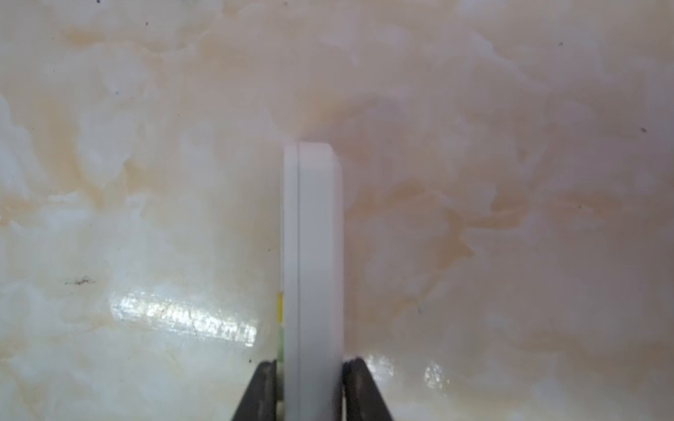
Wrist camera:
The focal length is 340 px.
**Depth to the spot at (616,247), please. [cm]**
about 14.4 cm

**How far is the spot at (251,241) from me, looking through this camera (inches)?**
about 5.4 in

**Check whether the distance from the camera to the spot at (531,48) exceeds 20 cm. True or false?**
false

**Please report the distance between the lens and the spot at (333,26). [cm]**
about 13.2 cm

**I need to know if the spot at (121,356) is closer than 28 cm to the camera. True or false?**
true

